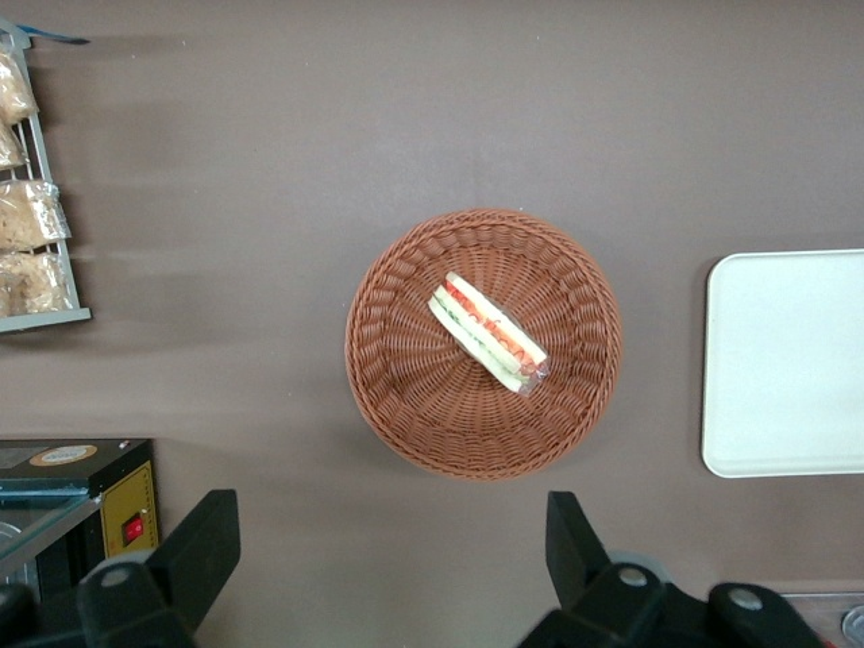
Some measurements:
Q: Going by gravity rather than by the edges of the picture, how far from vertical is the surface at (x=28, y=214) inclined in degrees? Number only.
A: 83
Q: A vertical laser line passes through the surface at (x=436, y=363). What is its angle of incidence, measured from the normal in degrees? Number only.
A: 3
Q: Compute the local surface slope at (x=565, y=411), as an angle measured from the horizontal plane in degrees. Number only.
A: 53
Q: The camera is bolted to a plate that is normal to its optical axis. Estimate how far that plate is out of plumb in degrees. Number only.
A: 83
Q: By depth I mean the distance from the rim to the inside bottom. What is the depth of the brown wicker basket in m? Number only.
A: 0.046
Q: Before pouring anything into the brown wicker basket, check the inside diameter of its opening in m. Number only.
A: 0.274
